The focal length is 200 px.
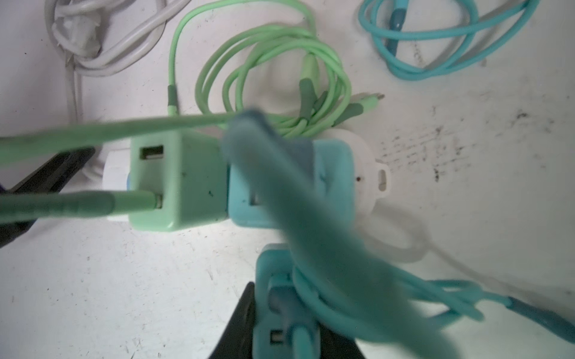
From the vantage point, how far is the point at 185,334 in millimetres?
159

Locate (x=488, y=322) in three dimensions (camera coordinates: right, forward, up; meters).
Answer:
(0.104, 0.103, -0.070)

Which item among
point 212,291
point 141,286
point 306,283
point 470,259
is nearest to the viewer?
point 306,283

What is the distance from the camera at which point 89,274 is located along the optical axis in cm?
19.5

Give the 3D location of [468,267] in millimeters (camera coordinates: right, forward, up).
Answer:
(96, 107, -45)

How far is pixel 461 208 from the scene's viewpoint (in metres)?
0.109

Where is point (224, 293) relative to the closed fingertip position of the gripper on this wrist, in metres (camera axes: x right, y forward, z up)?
(-0.045, 0.055, -0.031)

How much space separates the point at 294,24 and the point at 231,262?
166 millimetres

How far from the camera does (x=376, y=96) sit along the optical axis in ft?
0.403

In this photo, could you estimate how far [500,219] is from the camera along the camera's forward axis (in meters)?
0.104

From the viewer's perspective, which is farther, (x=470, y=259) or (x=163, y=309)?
(x=163, y=309)

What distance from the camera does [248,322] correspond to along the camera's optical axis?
6.6cm

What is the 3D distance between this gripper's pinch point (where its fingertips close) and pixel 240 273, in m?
0.063

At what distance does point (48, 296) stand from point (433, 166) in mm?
369

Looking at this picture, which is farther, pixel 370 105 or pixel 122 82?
pixel 122 82

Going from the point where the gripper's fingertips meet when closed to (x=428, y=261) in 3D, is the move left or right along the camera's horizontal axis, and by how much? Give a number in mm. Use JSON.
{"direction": "right", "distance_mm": 80}

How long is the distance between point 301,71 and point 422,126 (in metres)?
0.078

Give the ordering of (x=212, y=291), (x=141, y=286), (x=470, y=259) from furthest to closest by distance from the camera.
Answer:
(x=141, y=286), (x=212, y=291), (x=470, y=259)

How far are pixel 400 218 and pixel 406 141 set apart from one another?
0.042 metres

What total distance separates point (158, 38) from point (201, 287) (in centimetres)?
20.2

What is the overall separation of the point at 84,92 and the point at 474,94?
327 millimetres

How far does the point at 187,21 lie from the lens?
170 millimetres

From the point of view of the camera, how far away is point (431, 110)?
11.5 centimetres

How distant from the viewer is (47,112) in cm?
22.5

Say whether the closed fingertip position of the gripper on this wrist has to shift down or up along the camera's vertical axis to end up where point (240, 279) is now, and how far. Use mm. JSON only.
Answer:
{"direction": "down", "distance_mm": 20}

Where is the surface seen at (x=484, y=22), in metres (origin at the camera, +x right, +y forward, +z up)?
(0.106, 0.108, 0.077)

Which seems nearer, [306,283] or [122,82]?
[306,283]
